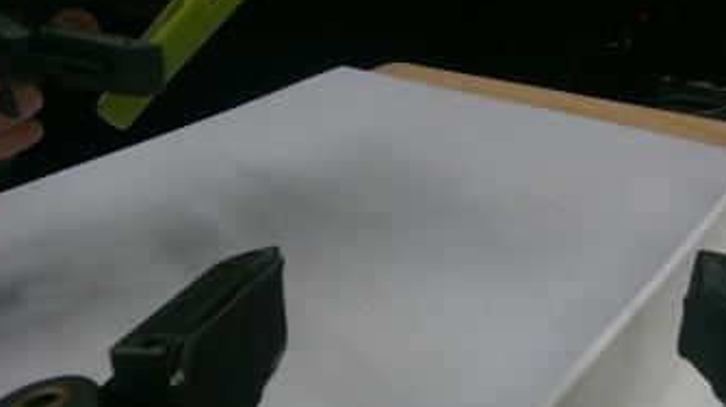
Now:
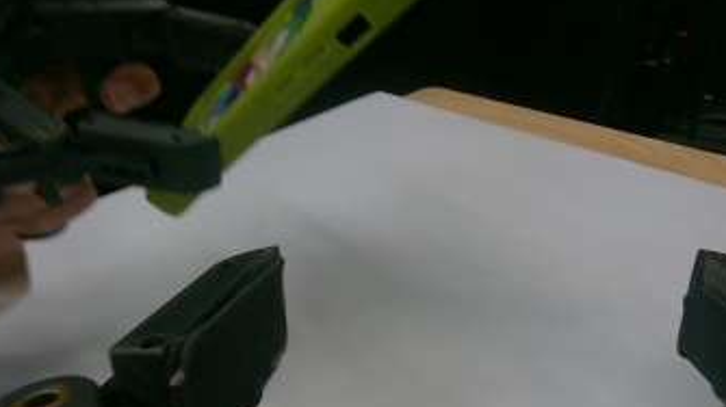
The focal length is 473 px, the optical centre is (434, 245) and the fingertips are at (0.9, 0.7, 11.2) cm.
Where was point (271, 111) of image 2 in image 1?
[204, 23]
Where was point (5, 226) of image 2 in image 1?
out of view
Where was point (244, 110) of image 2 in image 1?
[181, 20]
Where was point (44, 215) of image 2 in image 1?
out of view
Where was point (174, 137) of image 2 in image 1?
[124, 43]
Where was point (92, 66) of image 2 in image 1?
[42, 4]
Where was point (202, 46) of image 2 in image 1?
out of view
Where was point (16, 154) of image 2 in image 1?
out of view
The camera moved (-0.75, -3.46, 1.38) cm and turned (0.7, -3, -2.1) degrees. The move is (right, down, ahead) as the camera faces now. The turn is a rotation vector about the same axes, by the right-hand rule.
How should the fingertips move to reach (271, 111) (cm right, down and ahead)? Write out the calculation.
Match in image 1: (204, 23)
Lens distortion: small
Corrected for the turn = (204, 23) rotated by (-0.7, 3, 2.1) degrees = (243, 27)
Parallax in y = 27 - 111 = -84 px
Pixels from centre = 27 - 245 = -218 px
Depth = (focal length · move down - pixels from centre · move ahead) / parallax = (473 · (-3.46) - (-218) · 1.38) / (-84) = (-1636.58 - (-300.84)) / (-84) = -1335.74 / (-84) = 15.9 cm
Right of the camera = (x - centre x) · depth / focal length = (271 - 434) · 15.9 / 473 = -5.5 cm
Down from the camera = (y - centre y) · depth / focal length = (111 - 245) · 15.9 / 473 = -4.5 cm
Offset = (right, down, depth) - fingertips = (-5.5, -4.5, 15.9) - (0.9, 0.7, 11.2) = (-6.4, -5.2, 4.7) cm
Between the fingers? no
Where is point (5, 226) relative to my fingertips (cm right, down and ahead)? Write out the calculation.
Match in image 1: out of view, so can't triangulate
Depth ≈ 20.7 cm
Right of the camera ≈ -19.0 cm
Down from the camera ≈ -0.9 cm
Offset = (right, down, depth) - fingertips = (-19.0, -0.9, 20.7) - (0.9, 0.7, 11.2) = (-19.9, -1.6, 9.5) cm
Between the fingers? no
